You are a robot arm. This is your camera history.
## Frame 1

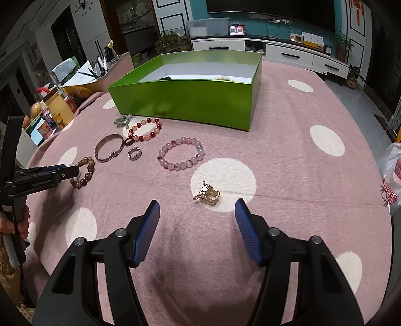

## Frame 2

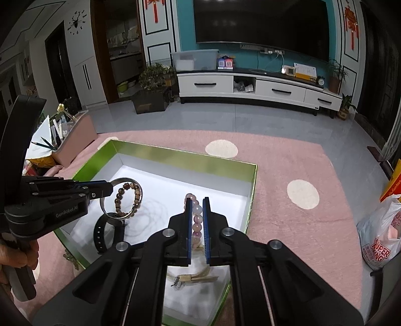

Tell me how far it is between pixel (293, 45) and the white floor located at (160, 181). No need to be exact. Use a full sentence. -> A straight line from pixel (293, 45) to the white floor located at (160, 181) would be 78 in long.
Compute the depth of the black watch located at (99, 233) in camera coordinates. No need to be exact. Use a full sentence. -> Judging by eye, the black watch located at (99, 233) is 6 in from the camera.
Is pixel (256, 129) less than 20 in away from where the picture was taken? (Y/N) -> N
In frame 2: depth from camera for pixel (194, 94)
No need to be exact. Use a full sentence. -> The distance from the camera to pixel (194, 94) is 63 in.
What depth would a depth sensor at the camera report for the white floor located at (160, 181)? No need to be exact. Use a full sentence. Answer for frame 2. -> Relative to the camera, the white floor located at (160, 181) sits at a depth of 11 in.
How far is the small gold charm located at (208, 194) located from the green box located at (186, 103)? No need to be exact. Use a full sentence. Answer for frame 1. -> A straight line from the small gold charm located at (208, 194) to the green box located at (186, 103) would be 5 in long.
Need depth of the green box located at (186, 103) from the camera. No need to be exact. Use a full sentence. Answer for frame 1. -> The green box located at (186, 103) lies at roughly 8 in from the camera.
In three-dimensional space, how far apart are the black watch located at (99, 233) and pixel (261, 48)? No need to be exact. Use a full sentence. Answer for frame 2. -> Pixel (261, 48) lies at a distance from the black watch located at (99, 233) of about 80 in.
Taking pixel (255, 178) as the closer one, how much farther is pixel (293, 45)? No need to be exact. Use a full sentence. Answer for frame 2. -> Behind pixel (255, 178), at a greater camera distance, sits pixel (293, 45), by 38 in.
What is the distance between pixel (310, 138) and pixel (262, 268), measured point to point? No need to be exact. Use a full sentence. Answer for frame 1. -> The distance from pixel (310, 138) to pixel (262, 268) is 8 in.
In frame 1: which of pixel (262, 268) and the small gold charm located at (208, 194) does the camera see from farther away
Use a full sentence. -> Of pixel (262, 268) and the small gold charm located at (208, 194), the one with the larger depth is the small gold charm located at (208, 194).
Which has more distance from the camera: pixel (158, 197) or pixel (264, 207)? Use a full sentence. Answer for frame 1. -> Of pixel (264, 207) and pixel (158, 197), the one sitting further away is pixel (158, 197).
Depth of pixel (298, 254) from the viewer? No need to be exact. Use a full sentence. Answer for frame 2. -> Pixel (298, 254) sits 6 in from the camera.
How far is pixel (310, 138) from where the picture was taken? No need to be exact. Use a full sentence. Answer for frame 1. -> The scene depth at pixel (310, 138) is 7 in.
